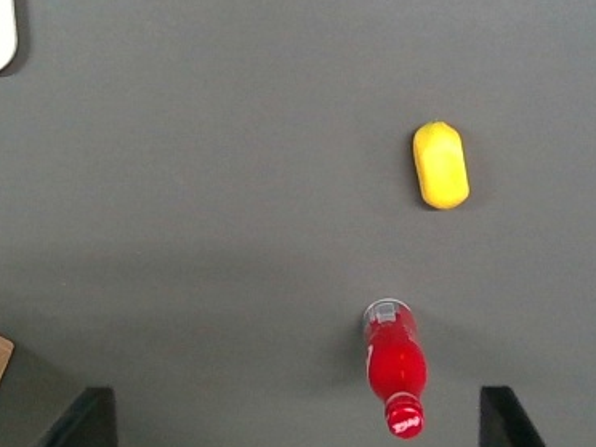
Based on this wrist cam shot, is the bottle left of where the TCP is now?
no
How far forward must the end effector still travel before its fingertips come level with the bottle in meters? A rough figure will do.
0.34 m
